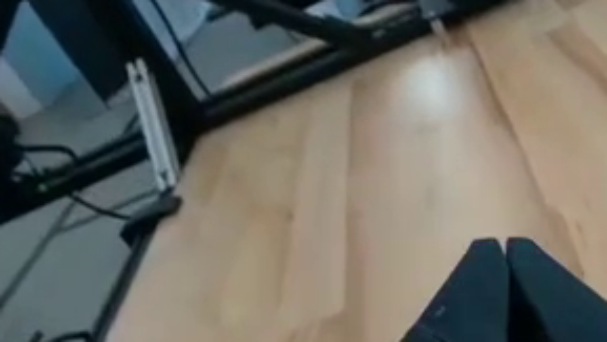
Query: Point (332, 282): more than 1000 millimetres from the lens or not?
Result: No.
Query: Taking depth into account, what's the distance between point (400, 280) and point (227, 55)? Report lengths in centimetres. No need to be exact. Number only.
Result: 53
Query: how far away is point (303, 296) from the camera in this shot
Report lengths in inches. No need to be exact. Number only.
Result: 17
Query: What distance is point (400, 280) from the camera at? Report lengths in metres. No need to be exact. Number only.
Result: 0.41
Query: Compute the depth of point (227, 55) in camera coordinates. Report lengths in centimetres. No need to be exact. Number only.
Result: 87
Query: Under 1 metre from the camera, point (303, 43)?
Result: Yes.
